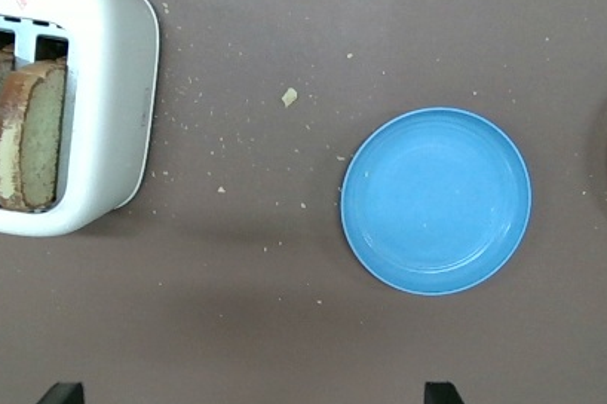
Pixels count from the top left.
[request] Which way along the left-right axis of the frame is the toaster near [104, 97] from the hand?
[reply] left
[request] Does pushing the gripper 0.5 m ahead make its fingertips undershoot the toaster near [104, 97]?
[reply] Nope
